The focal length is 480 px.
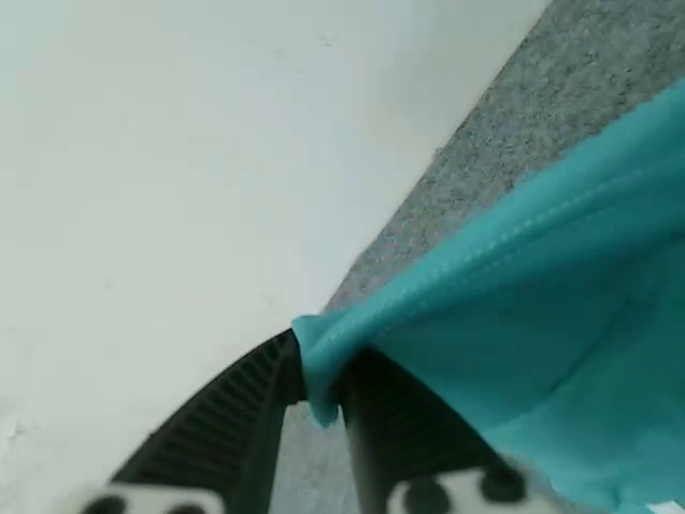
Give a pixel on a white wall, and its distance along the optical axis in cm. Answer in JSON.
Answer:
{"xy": [194, 160], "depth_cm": 32.8}

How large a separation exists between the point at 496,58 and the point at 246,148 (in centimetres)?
19.3

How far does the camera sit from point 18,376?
37.9 centimetres

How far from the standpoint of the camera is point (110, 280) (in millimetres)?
358

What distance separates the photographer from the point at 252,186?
0.356 metres

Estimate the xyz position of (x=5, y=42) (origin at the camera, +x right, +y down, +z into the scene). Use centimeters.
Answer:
(-18.1, -11.5, 25.9)

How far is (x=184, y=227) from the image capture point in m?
0.354

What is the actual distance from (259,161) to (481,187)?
159 millimetres

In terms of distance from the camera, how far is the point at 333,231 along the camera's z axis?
0.407m

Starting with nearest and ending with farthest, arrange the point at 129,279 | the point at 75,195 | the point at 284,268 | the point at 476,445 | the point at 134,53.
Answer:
the point at 476,445 → the point at 134,53 → the point at 75,195 → the point at 129,279 → the point at 284,268

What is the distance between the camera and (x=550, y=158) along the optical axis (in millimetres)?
311

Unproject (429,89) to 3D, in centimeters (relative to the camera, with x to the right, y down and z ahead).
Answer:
(6.5, -12.4, 36.1)

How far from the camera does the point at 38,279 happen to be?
0.338 meters

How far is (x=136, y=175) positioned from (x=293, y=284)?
0.160m

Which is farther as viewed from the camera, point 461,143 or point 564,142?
point 461,143

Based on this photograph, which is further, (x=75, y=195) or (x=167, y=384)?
(x=167, y=384)

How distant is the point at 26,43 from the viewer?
26.4 cm

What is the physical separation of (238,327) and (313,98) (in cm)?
21.0
